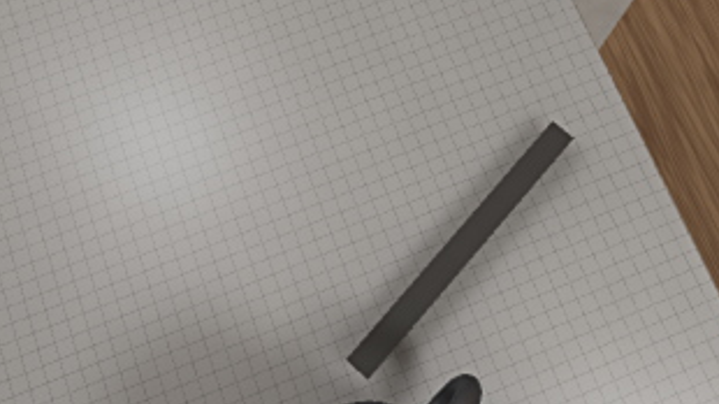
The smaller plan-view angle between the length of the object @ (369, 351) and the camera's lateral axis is 48 deg.
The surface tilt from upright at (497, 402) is 90 deg.
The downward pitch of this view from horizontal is 77 deg.
